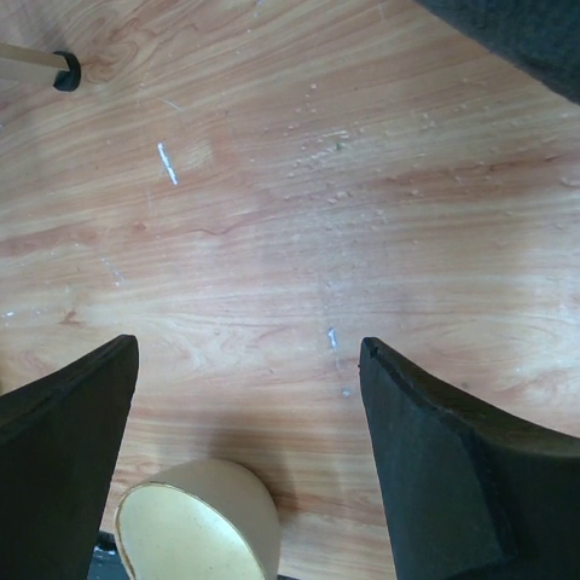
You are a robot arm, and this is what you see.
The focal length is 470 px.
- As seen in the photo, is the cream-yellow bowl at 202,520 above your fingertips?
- no
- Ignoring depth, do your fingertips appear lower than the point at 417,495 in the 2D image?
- no
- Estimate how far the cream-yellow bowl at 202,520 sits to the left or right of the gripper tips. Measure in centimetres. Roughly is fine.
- left 3 centimetres
